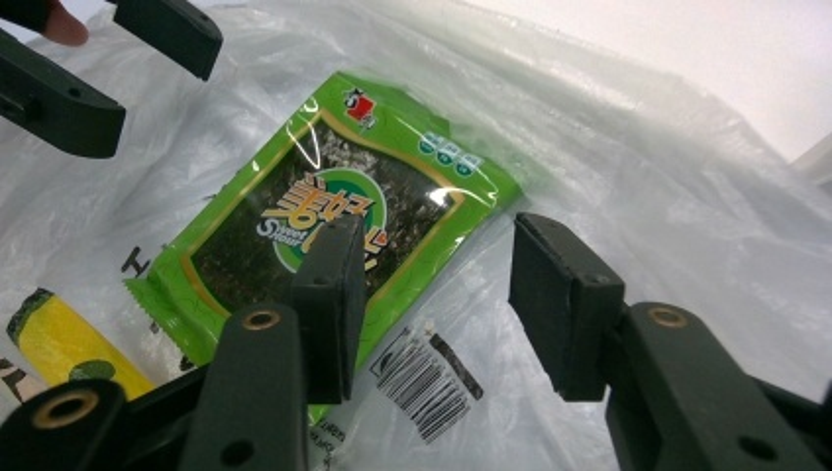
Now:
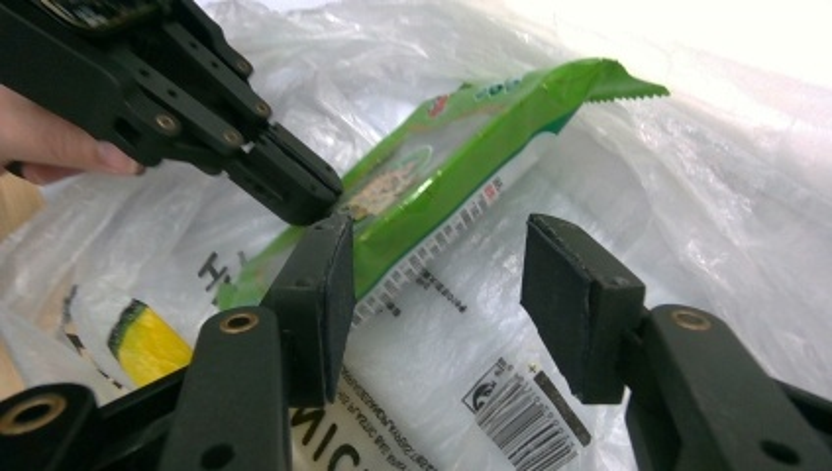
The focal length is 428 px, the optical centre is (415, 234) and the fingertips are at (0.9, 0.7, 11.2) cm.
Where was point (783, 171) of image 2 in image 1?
[632, 147]
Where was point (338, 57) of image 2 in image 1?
[259, 54]
